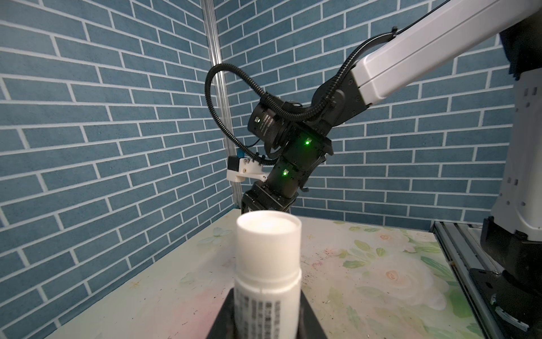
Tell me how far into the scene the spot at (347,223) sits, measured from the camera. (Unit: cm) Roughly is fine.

roughly 63 centimetres

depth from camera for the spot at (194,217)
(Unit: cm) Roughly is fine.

roughly 71 centimetres

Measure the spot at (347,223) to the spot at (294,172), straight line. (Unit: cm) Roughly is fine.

roughly 41 centimetres

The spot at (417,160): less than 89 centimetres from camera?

yep

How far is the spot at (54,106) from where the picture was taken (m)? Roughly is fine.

roughly 0.40 metres

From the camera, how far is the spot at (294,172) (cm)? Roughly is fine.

roughly 31 centimetres

